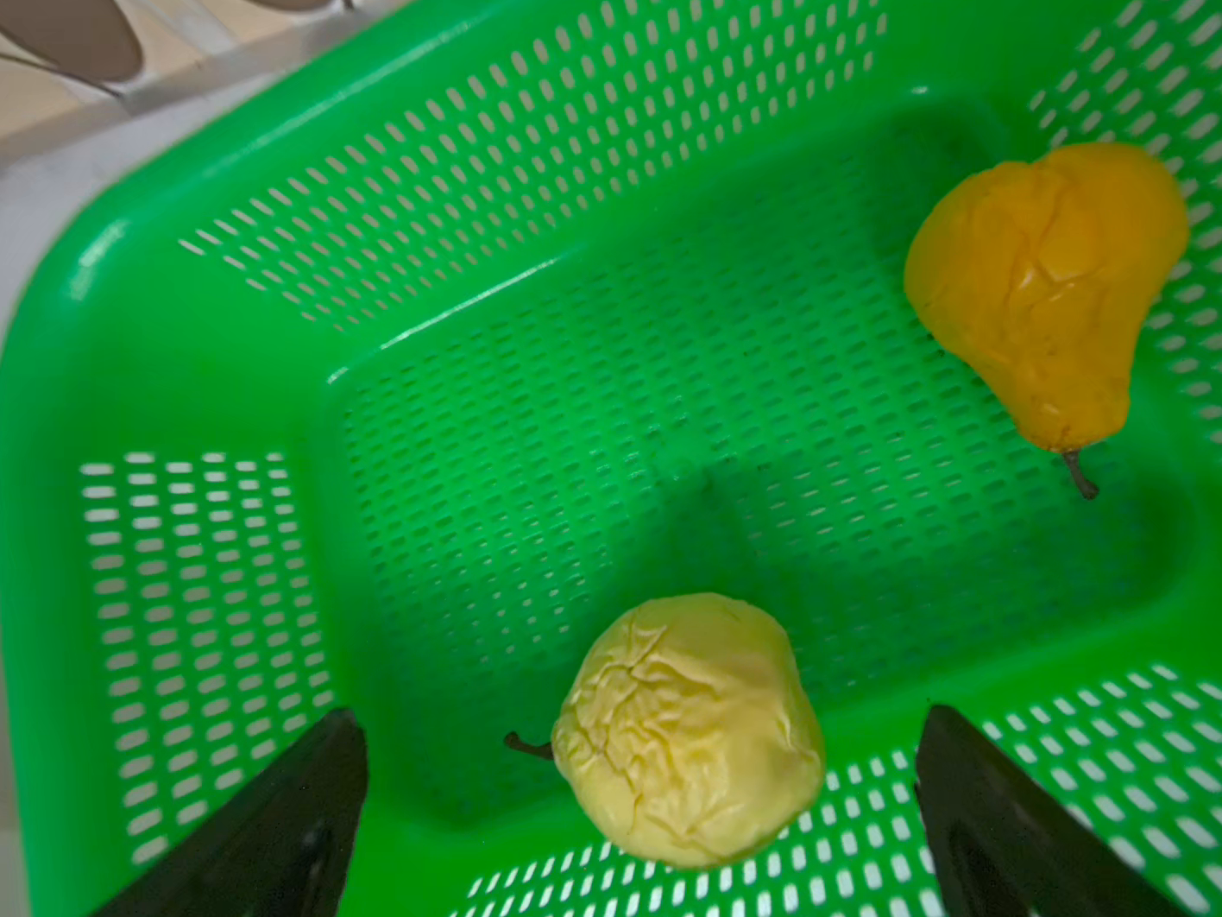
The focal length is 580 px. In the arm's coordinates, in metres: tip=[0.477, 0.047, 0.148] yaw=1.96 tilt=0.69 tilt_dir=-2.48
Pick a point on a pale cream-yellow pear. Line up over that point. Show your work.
Pale cream-yellow pear: pixel (685, 730)
Where the gripper would land: (684, 662)
Error right in the image ~ 0.002 m
Error up in the image ~ -0.015 m
Image right, in the arm's axes = (cos(yaw), sin(yaw)) = (cos(1.96), sin(1.96)) = (-0.379, 0.925)
Image up, in the arm's axes = (-sin(yaw), cos(yaw)) = (-0.925, -0.379)
Move = error right * image right + error up * image up = 0.002 * (-0.379, 0.925) + (-0.015) * (-0.925, -0.379) = (0.013, 0.008) m
Target = tip + move = (0.477, 0.047) + (0.013, 0.008) = (0.490, 0.055) m
Length of the move = sqrt(0.013**2 + 0.008**2) = 0.015 m
Lined up already (within 0.02 m)? 0.015 < 0.02, so yes
